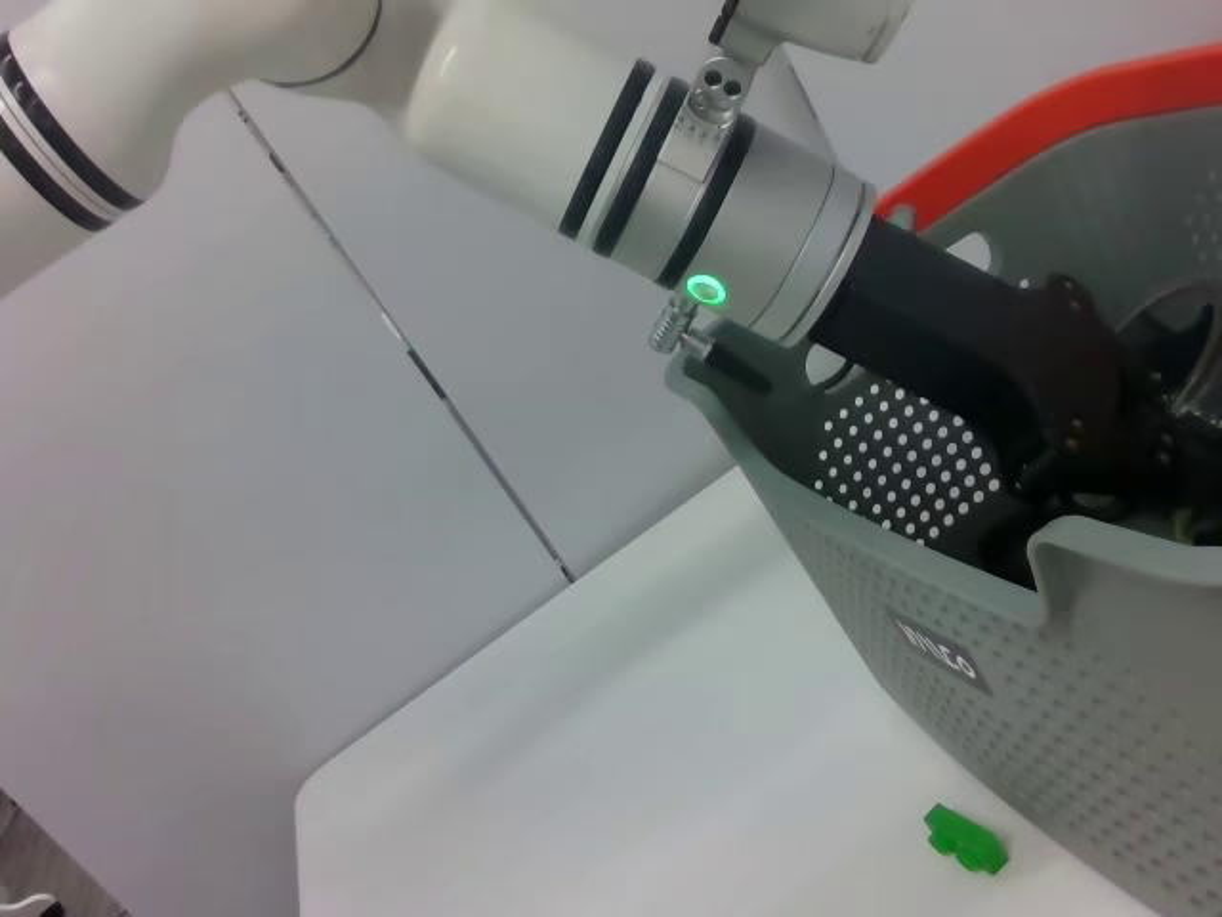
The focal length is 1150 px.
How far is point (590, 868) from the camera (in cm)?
57.1
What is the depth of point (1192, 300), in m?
0.539
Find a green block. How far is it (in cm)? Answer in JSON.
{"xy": [965, 837], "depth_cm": 44.5}
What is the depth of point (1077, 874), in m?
0.417
